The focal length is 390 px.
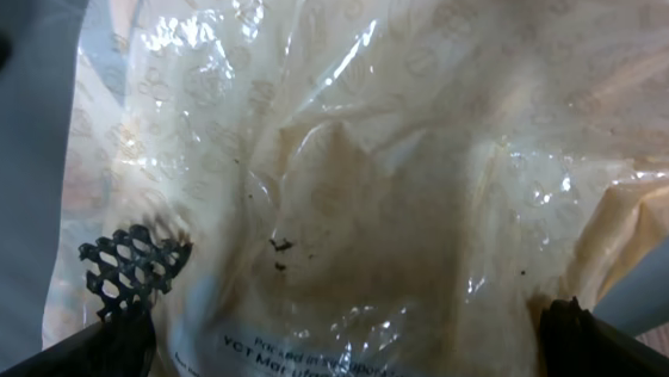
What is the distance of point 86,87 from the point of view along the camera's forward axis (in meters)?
0.101

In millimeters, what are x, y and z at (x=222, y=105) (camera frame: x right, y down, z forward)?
(-28, -21, 97)

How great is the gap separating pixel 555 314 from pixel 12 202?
152 millimetres

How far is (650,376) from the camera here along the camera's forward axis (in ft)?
0.197

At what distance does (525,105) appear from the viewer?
0.300ft

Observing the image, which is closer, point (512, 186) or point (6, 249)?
point (512, 186)

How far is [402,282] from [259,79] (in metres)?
0.061

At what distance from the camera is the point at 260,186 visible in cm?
9.7

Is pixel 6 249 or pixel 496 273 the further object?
pixel 6 249

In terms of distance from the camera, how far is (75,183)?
106 mm

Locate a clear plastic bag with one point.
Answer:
[361, 173]

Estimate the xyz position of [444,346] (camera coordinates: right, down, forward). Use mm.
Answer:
(26, 37, 90)

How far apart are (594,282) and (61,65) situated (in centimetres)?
14.8

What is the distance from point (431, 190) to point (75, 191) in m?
0.093

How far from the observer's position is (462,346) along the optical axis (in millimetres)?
89

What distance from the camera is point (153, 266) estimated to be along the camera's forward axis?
0.099 metres

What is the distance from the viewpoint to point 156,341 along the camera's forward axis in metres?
0.097
